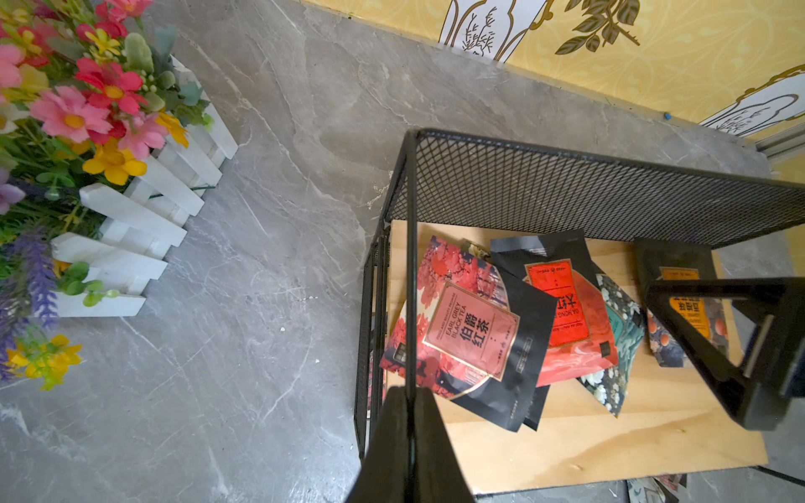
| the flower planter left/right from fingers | left by 23.3 cm |
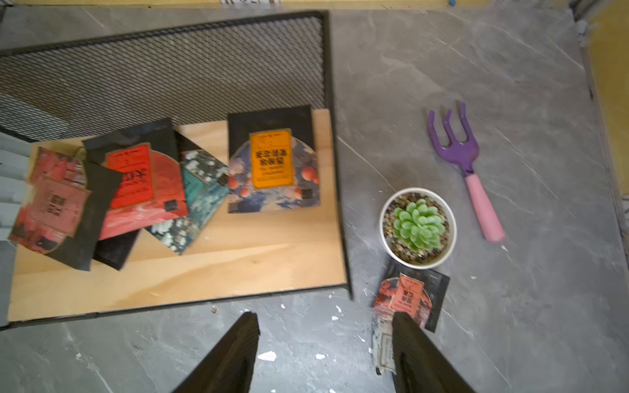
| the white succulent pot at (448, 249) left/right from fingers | right by 15.1 cm |
